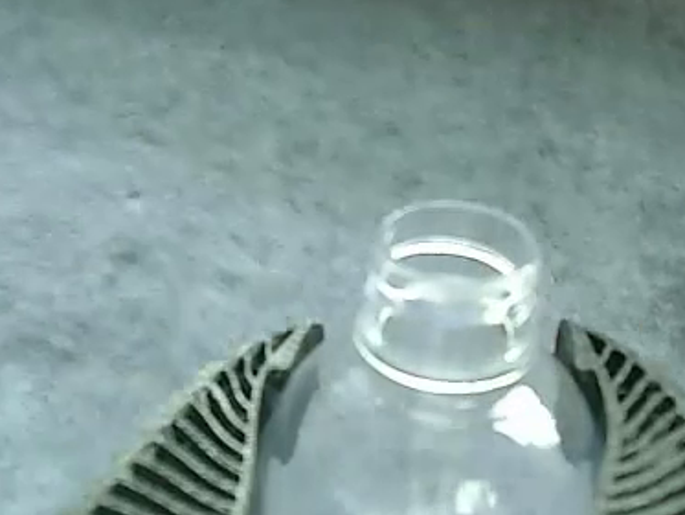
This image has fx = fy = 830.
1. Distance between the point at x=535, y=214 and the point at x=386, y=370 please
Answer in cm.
19.2 cm
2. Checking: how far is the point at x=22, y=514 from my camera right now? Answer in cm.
22.0 cm
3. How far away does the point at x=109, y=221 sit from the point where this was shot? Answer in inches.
11.2 in
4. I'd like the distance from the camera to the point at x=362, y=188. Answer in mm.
294 mm
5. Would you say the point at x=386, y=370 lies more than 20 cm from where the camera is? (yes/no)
no
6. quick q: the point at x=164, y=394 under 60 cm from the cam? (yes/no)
yes
